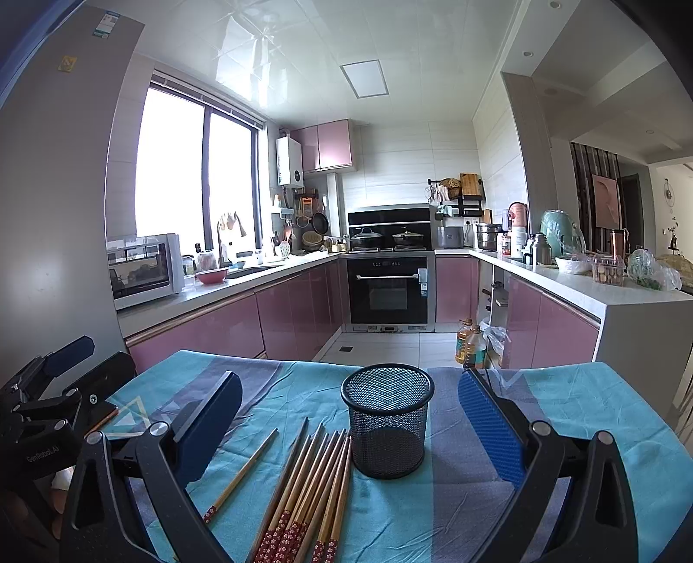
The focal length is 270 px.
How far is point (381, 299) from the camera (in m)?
2.482
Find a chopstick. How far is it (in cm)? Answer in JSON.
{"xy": [285, 476], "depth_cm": 22.5}
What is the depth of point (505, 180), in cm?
171.5
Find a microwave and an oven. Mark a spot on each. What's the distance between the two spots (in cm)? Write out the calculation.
Microwave: at (145, 266), depth ≈ 75.2 cm
Oven: at (390, 286), depth ≈ 242.6 cm
Difference in the image plane ≈ 112.0 cm
Depth difference = 242.6 − 75.2 = 167.4 cm
Distance = √(difference in the image plane² + depth difference²) = √(112.0² + 167.4²) = 201.4 cm
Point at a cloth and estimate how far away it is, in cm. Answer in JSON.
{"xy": [436, 512], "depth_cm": 16.8}
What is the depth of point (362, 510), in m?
0.184
